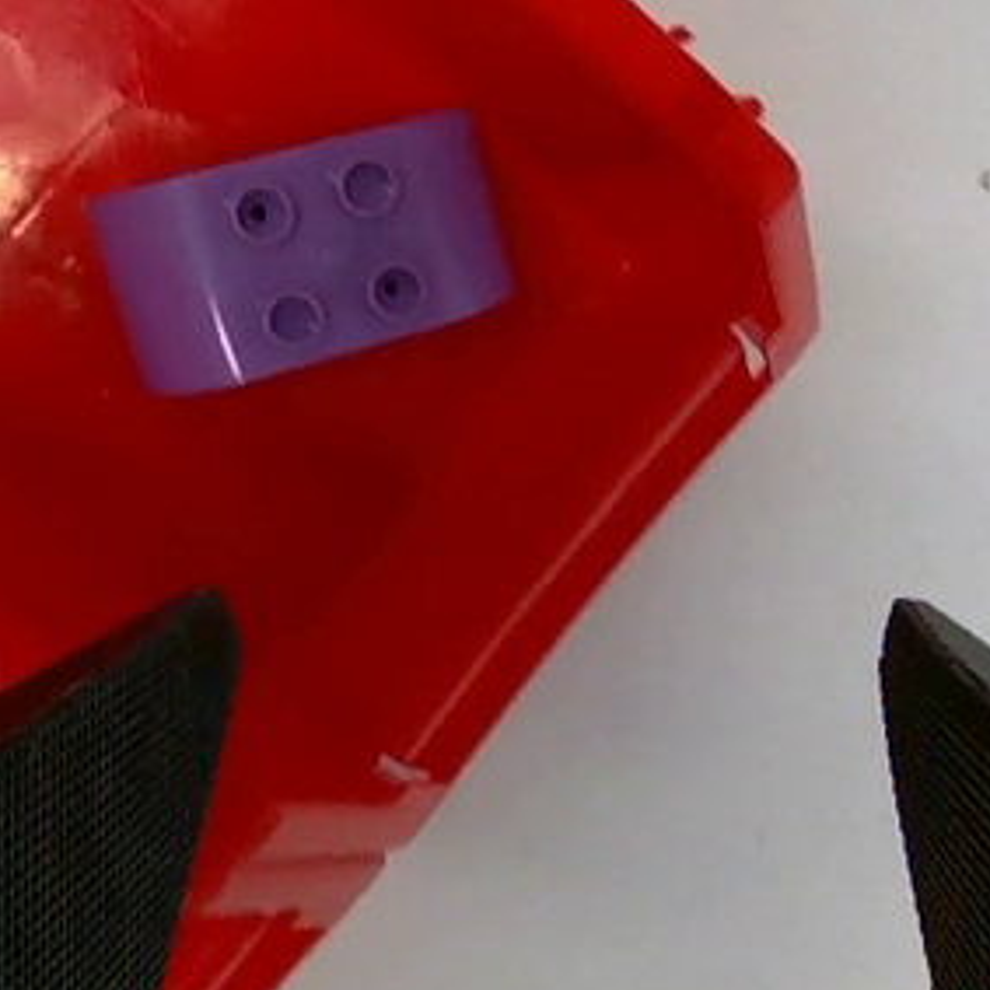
> What's the end-to-end length of the purple lego?
(A) 22.1 centimetres (B) 11.3 centimetres (C) 5.8 centimetres
(C) 5.8 centimetres
> At what distance from the camera does the purple lego appear?
(A) 31.7 centimetres (B) 20.2 centimetres
(B) 20.2 centimetres
> What's the actual width across the purple lego?
(A) 5.6 centimetres (B) 3.1 centimetres
(B) 3.1 centimetres
